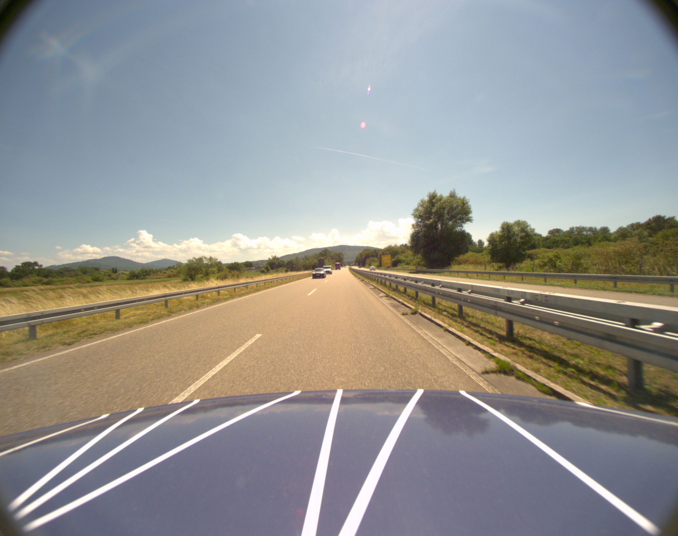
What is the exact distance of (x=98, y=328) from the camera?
6710mm

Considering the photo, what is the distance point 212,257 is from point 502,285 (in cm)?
5006

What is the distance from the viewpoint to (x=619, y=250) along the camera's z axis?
18968 millimetres

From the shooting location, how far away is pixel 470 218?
4431cm

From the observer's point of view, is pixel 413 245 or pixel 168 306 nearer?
pixel 168 306

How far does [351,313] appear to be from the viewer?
334 inches

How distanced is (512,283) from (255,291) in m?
19.2

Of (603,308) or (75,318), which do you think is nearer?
(75,318)

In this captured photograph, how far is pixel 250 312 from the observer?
9.32m

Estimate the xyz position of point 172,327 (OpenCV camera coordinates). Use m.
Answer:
(-5.15, 1.74, 7.29)

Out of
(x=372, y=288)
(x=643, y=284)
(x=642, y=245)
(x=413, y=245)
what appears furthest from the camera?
(x=413, y=245)

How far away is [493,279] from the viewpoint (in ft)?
69.4

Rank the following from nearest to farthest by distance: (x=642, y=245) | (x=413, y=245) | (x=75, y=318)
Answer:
(x=75, y=318) → (x=642, y=245) → (x=413, y=245)

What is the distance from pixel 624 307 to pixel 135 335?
608 inches

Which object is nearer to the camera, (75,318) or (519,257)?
(75,318)

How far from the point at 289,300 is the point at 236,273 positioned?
37512mm

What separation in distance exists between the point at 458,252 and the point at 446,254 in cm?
190

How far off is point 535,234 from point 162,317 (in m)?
62.2

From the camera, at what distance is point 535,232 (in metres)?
49.2

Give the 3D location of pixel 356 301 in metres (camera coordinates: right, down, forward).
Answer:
(0.78, 1.50, 11.46)

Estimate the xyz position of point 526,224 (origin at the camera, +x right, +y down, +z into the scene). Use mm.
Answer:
(38419, -9471, 49254)

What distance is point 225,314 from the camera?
9.28m

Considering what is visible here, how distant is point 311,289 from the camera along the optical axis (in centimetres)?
1808
